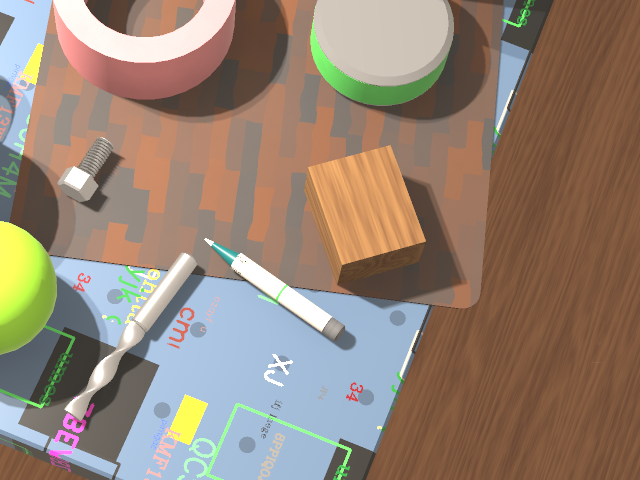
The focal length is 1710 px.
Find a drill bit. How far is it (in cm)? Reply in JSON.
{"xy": [135, 331], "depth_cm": 97.0}
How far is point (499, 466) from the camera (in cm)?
160.0
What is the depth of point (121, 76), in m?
1.007
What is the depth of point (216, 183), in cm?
101.6
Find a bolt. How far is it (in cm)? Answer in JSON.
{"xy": [86, 171], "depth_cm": 99.7}
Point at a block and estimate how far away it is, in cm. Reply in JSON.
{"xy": [364, 214], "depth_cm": 97.9}
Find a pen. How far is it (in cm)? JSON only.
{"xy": [280, 292], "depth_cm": 98.2}
